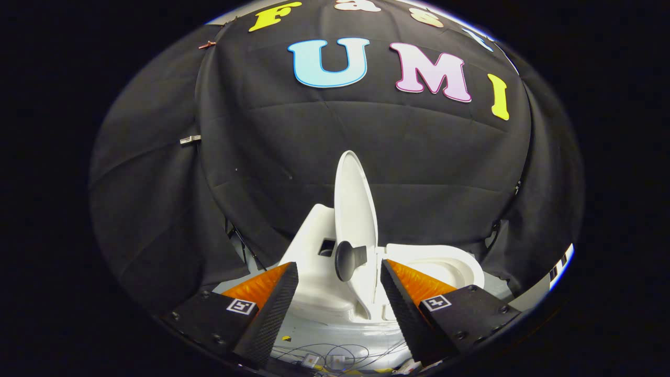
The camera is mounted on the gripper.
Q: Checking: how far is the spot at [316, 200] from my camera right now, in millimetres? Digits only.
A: 813
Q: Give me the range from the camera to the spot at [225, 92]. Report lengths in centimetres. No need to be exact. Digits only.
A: 53
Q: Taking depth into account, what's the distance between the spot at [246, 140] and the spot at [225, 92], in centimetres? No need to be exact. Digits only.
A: 33
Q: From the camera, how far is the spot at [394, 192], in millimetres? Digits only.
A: 770
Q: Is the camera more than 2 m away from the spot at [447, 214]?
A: Nope.
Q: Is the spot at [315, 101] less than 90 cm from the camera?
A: Yep.
